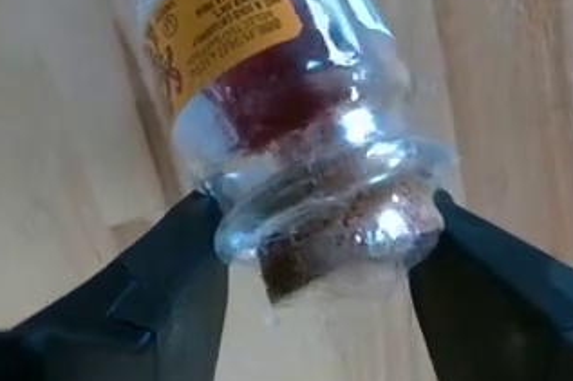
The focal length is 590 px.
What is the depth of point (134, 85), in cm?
13.6
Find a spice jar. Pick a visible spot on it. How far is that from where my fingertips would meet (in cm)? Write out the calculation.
Where the fingertips would meet: pixel (318, 210), depth: about 10.9 cm
Spice jar: pixel (277, 73), depth: about 8.5 cm
Forward = object depth - fingertip depth = 8.5 - 10.9 = -2.4 cm
Right of the fingertips: about -0.8 cm
Down from the fingertips: about -2.4 cm
Total distance = sqrt(forward^2 + right^2 + down^2) = sqrt((-2.4)^2 + (-0.8)^2 + (-2.4)^2) = 3.5 cm
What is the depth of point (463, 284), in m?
0.079
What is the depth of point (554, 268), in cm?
7.3
